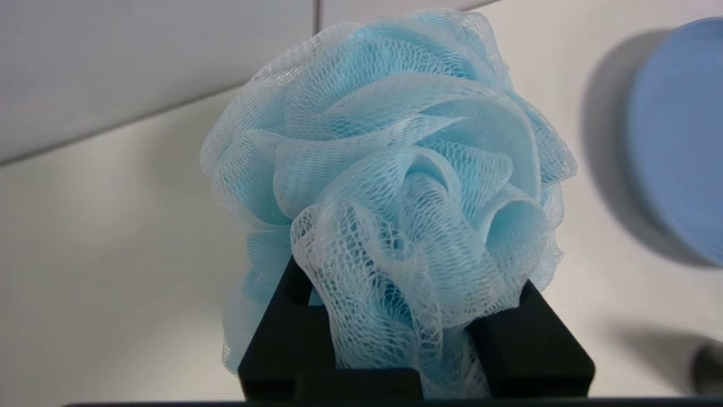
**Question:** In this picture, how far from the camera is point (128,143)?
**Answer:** 241 millimetres

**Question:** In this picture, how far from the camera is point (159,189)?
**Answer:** 239 millimetres

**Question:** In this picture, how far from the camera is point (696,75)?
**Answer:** 299 millimetres

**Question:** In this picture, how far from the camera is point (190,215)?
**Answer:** 239 millimetres

